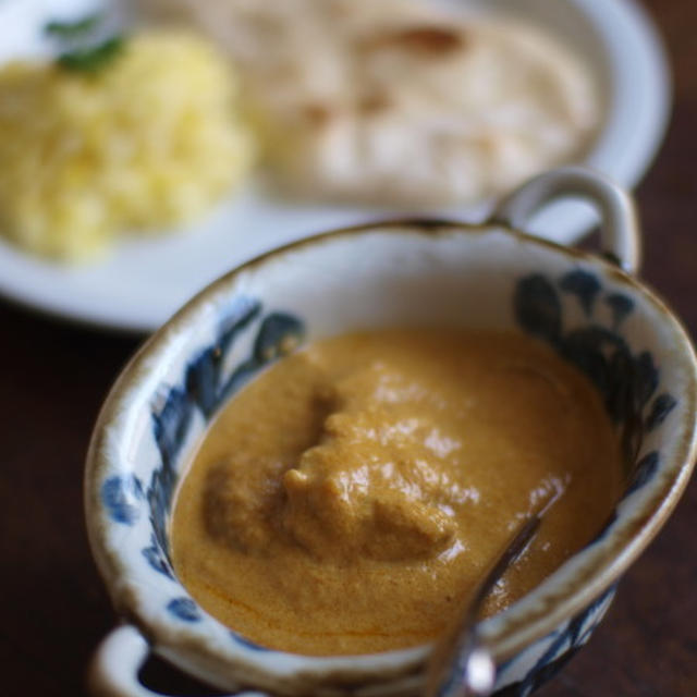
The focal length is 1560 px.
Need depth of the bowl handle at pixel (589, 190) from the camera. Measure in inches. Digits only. 15.0
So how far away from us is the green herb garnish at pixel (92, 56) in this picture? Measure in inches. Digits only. 22.5
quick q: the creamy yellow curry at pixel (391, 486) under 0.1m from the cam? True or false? False.
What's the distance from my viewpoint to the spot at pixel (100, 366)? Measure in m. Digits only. 0.479
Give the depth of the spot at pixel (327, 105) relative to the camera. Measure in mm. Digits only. 589
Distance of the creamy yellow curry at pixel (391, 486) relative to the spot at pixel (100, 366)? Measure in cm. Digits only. 16.7
